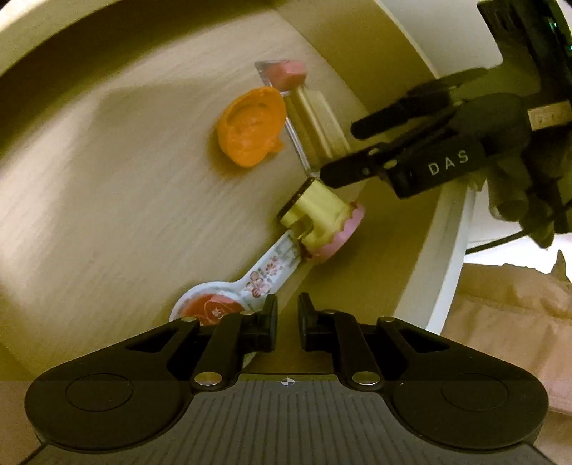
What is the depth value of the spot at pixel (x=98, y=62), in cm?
10.9 cm

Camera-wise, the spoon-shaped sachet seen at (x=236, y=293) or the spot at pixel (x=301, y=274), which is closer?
the spoon-shaped sachet seen at (x=236, y=293)

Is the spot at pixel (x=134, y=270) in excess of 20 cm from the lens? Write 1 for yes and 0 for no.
0

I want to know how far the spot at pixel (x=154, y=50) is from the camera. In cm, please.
13.1 cm

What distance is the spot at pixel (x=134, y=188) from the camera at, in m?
0.129 m

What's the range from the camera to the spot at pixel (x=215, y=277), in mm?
155 mm

